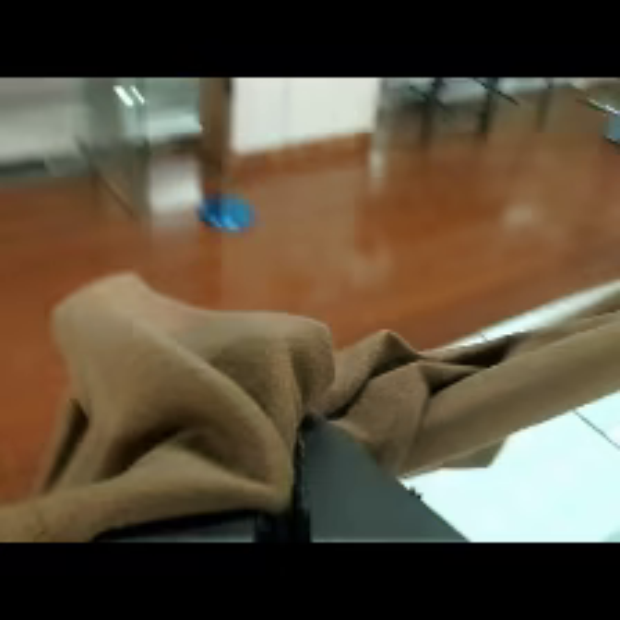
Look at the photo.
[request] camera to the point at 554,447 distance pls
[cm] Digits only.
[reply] 98.5
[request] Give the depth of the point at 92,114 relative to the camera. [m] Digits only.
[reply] 1.522
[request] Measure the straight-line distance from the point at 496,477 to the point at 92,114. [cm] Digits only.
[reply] 117.3
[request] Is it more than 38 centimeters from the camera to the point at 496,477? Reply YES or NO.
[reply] YES
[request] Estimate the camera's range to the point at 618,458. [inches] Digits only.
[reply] 38.7
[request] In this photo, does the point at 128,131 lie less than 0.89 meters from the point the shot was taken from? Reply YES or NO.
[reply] NO
